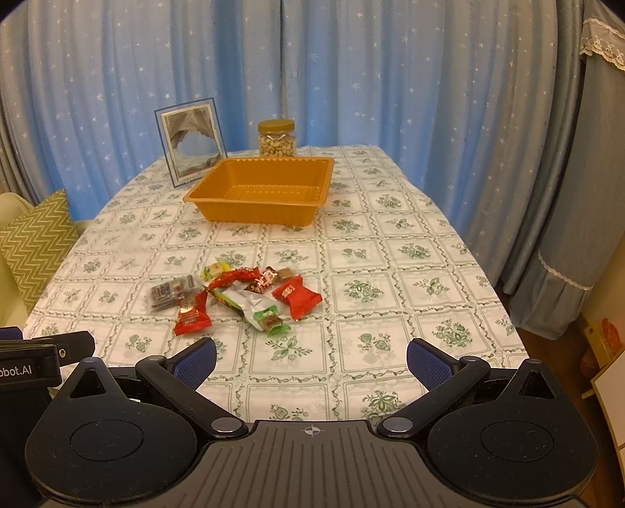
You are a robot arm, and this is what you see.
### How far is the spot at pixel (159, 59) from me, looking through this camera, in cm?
71.9 cm

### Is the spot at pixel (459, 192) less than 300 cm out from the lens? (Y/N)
Y

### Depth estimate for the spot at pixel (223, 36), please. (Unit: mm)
735 mm

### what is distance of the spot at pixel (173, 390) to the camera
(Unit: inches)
2.7 in

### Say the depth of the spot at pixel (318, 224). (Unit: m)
0.542 m

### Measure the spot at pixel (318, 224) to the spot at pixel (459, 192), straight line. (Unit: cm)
83.8 cm

